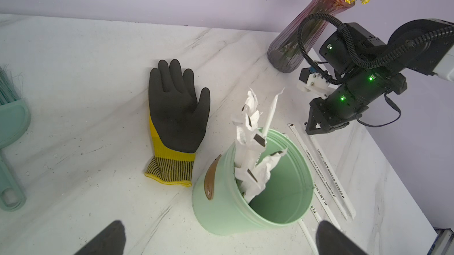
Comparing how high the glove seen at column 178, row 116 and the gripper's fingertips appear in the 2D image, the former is higher.
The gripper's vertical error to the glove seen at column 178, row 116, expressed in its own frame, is 65 mm down.
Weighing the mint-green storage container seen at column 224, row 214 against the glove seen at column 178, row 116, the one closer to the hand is the mint-green storage container.
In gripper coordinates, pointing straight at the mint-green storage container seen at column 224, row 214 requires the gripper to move down.
